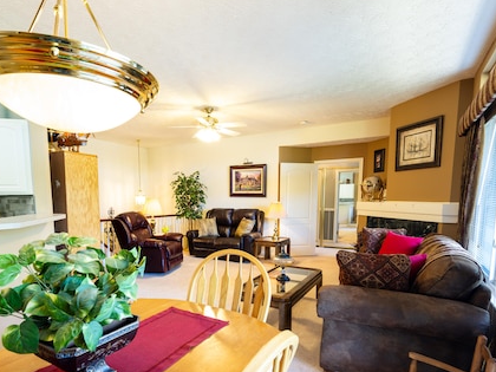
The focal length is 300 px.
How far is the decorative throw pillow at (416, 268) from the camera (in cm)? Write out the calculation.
Edge pixels: (412, 255), (412, 281)
Real size ≈ 19.3 cm
Size in the image = 281 - 255 = 26 px
Depth = focal length × real size / size in the image = 300 × 19.3 / 26 = 222.7 cm
